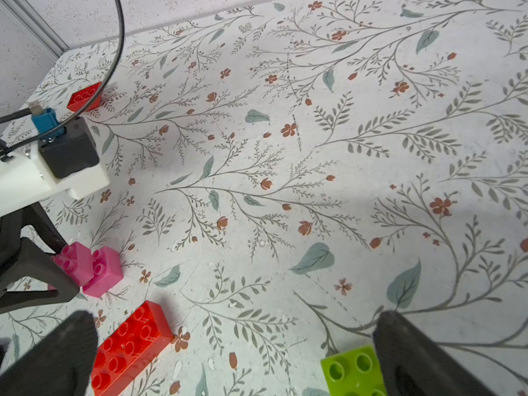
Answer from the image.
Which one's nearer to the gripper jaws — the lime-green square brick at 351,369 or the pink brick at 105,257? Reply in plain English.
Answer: It would be the lime-green square brick.
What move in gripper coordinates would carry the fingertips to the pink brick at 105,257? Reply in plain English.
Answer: Move the gripper 5.0 inches left, 4.6 inches down and 6.0 inches forward.
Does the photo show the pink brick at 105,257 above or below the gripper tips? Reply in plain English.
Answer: The pink brick at 105,257 appears above the gripper tips in the photo.
